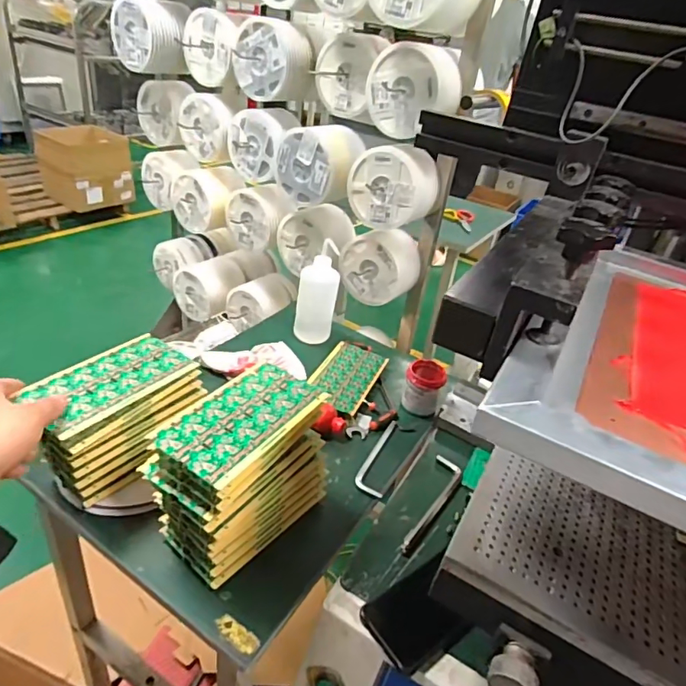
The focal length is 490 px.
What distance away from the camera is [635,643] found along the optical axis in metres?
0.361

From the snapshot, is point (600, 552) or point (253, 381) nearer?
point (600, 552)

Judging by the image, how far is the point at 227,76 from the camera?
4.151 ft

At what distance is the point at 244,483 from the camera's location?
48.1 centimetres

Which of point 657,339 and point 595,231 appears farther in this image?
point 657,339

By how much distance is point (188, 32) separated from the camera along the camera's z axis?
51.33 inches

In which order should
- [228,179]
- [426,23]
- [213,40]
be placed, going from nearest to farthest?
[426,23] < [213,40] < [228,179]

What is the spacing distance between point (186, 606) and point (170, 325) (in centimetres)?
163.1

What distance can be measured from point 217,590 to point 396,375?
0.487 m

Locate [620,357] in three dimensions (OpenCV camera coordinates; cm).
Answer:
(21.4, 1.1, 37.7)

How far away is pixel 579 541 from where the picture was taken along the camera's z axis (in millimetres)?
428

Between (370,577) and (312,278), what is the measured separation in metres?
0.517

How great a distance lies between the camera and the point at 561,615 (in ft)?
1.220

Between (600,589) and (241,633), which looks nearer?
(600,589)

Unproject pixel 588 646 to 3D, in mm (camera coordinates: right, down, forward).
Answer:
(178, 219, 360)

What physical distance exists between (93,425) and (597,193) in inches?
20.87

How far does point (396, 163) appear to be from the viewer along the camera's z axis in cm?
105.3

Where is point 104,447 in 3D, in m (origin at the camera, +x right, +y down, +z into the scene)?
(-0.267, 0.116, 0.556)

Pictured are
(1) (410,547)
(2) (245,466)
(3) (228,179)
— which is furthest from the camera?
(3) (228,179)

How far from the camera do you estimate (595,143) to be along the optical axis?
572 mm

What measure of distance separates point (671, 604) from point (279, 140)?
46.41 inches

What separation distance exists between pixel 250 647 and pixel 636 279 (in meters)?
0.554

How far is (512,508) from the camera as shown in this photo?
1.472 feet
